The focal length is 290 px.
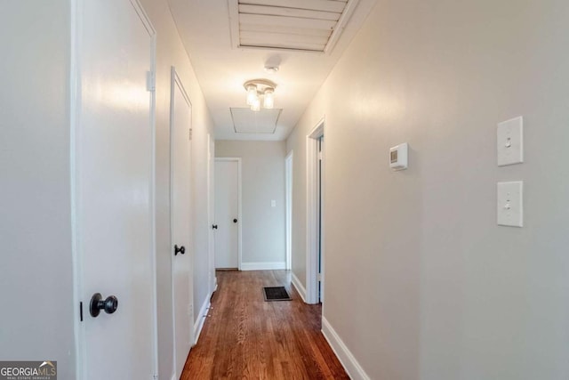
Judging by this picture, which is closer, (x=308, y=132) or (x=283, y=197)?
(x=308, y=132)

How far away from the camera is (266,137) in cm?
509

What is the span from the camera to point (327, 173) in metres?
2.72

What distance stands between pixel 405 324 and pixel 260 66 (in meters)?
2.09

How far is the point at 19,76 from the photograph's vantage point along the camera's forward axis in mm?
623

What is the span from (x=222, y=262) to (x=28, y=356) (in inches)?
185

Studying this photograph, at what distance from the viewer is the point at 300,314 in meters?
3.17

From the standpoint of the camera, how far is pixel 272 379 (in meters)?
2.01

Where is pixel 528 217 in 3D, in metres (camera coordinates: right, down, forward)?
(0.63, 0.07, 0.77)

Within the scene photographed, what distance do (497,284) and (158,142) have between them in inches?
61.0

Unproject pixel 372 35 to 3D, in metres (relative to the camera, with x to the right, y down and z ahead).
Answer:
(0.52, -0.91, 1.73)

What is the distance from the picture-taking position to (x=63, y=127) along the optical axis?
737mm

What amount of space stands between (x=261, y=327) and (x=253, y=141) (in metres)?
3.32

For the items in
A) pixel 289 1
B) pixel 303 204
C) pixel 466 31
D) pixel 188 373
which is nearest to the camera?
pixel 466 31

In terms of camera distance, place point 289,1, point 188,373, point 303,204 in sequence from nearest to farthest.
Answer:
point 289,1, point 188,373, point 303,204

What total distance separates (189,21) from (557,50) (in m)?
1.82

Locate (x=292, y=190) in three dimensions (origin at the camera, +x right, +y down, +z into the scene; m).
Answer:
(0.12, 0.01, 4.61)

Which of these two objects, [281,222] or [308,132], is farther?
[281,222]

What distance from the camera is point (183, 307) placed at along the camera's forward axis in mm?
2131

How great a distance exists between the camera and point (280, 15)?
1.76 meters

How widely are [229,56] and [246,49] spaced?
186 mm

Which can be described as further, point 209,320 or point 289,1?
point 209,320

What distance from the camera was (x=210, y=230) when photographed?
3.63 meters
